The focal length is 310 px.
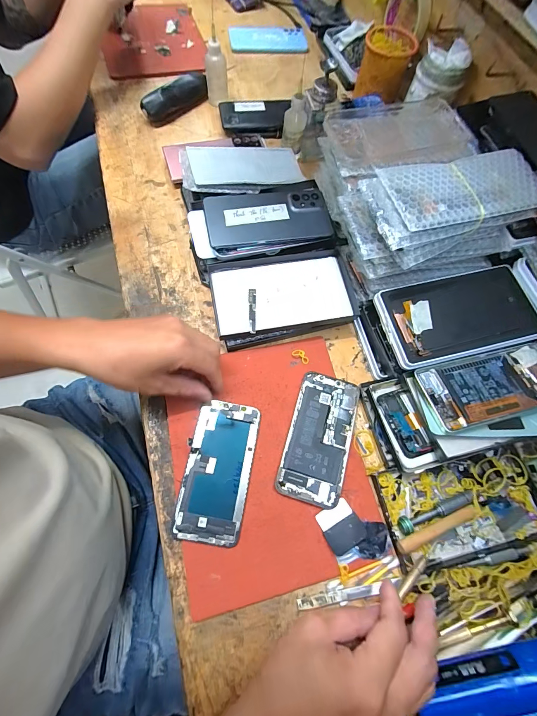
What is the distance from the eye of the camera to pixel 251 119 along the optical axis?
0.525m

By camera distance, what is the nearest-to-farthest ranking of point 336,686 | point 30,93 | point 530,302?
point 336,686
point 530,302
point 30,93

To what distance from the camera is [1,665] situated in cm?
20.6

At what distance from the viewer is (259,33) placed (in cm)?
62.1

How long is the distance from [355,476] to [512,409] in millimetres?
173

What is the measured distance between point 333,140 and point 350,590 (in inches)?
18.90

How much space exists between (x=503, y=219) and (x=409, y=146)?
0.428 ft

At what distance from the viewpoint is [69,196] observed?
2.049ft

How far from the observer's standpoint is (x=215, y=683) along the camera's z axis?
0.868 ft

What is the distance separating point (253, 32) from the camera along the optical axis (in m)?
0.613

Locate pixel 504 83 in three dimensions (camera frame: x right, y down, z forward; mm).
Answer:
(304, -353, 398)

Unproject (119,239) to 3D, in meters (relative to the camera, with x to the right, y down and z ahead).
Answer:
(-0.207, -0.165, 0.432)

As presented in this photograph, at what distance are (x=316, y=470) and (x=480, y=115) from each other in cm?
48.4

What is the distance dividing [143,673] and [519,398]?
50.7 centimetres

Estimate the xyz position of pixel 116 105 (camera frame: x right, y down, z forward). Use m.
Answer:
(-0.259, -0.431, 0.528)

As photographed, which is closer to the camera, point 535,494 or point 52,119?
point 535,494

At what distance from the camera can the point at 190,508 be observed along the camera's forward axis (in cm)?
30.7

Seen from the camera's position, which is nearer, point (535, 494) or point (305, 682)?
point (305, 682)

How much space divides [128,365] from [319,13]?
85.2 centimetres

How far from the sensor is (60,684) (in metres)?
0.244

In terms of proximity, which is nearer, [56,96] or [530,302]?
[530,302]

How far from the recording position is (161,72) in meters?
0.568

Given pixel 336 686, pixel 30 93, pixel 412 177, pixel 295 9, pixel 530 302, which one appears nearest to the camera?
pixel 336 686
